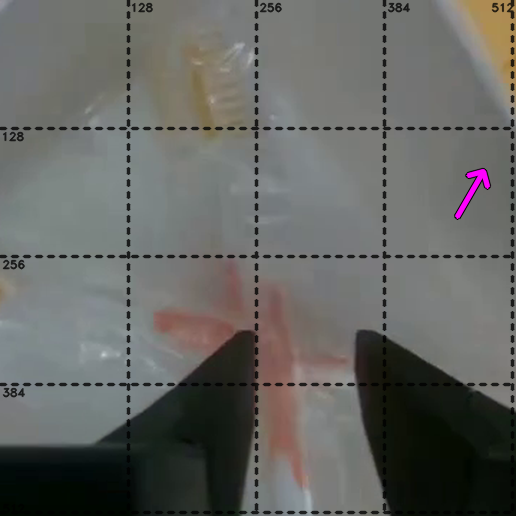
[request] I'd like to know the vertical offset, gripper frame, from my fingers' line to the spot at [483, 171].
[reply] Up: 3.2cm.
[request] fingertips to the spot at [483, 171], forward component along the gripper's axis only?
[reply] 5.6cm.
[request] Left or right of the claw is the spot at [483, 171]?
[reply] Right.
